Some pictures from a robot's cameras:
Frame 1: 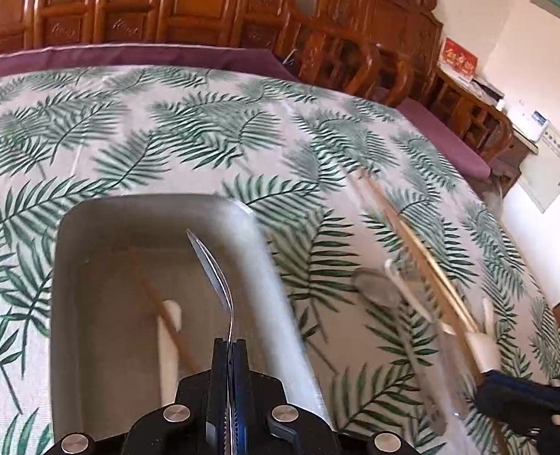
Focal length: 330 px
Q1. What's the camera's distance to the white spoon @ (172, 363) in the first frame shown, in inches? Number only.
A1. 6.9

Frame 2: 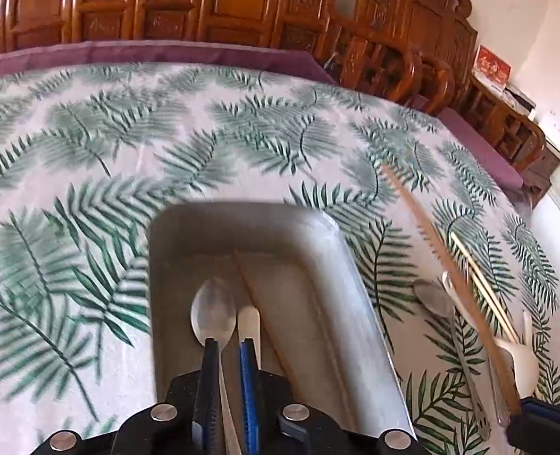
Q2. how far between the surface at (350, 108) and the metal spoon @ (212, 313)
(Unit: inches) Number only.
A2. 18.6

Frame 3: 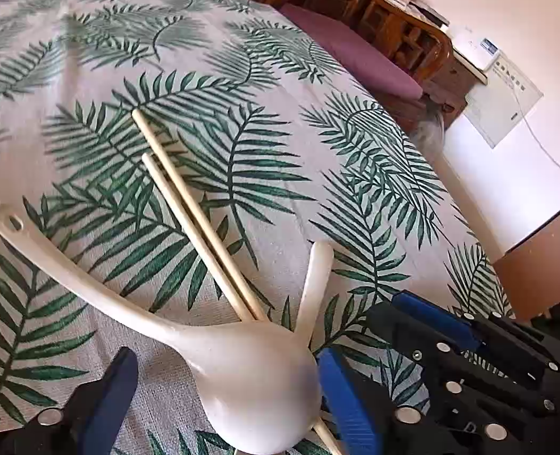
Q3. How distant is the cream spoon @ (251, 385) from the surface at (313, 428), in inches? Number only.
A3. 1.9

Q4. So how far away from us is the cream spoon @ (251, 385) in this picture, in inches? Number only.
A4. 4.2

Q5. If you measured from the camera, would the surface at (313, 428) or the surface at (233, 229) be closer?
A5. surface at (313, 428)

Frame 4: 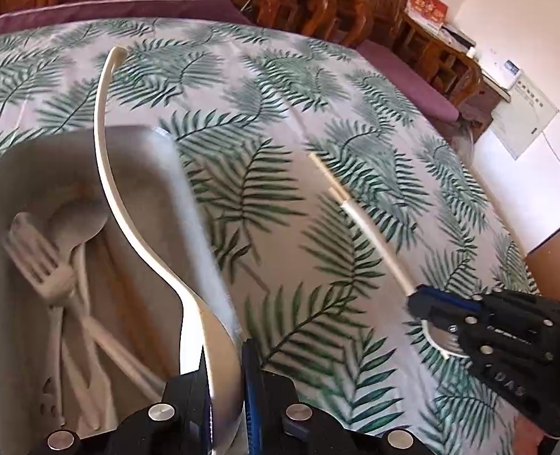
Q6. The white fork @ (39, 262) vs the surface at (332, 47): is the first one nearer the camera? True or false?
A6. true

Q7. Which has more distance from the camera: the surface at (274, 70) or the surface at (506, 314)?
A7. surface at (274, 70)

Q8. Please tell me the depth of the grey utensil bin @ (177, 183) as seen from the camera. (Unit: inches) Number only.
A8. 7.9

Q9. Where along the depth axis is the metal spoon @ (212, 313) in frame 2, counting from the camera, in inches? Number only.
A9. 7.5

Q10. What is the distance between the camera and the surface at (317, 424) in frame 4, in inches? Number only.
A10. 2.7

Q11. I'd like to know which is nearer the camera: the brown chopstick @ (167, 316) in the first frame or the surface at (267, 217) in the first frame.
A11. brown chopstick @ (167, 316) in the first frame

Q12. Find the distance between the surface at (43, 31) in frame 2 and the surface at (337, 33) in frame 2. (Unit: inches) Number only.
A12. 40.6

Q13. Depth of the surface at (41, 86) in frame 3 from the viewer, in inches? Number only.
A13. 7.0

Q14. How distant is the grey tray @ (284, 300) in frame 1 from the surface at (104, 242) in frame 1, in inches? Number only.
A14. 4.9

